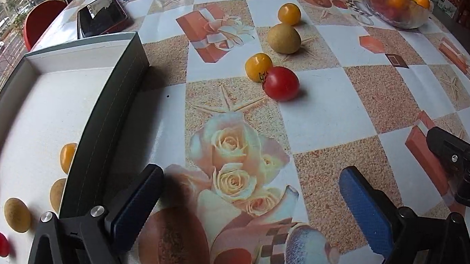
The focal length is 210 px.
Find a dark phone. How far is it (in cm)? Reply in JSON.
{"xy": [104, 16], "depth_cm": 21.8}
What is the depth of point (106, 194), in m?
0.100
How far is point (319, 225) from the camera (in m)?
0.095
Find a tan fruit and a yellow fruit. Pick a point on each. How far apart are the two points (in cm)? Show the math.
Tan fruit: at (283, 39), depth: about 15.8 cm
Yellow fruit: at (259, 63), depth: about 14.2 cm
Offset across the image: about 3.1 cm
Depth offset = 15.8 - 14.2 = 1.6 cm
Straight-line distance = sqrt(offset across the image^2 + depth offset^2) = sqrt(3.1^2 + 1.6^2) = 3.5 cm
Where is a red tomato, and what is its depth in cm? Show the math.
Position in the image: (281, 83)
Edges: (265, 78), (298, 90)
Size in the image = sqrt((298 - 265)^2 + (90 - 78)^2) = 35 px
Physical size: about 2.3 cm
Depth = focal length * physical size / size in the image = 210 * 2.3 / 35 = 13.8 cm
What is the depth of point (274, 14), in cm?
21.3
